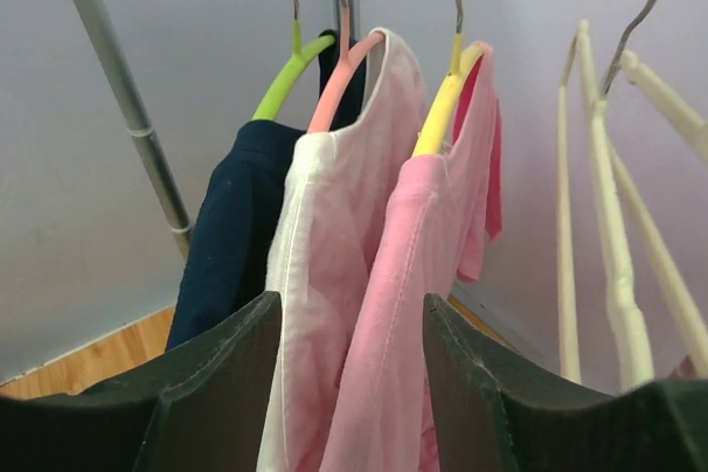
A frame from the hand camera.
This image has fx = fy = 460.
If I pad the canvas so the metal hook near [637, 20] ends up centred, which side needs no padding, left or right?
left
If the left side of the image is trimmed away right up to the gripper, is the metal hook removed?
no
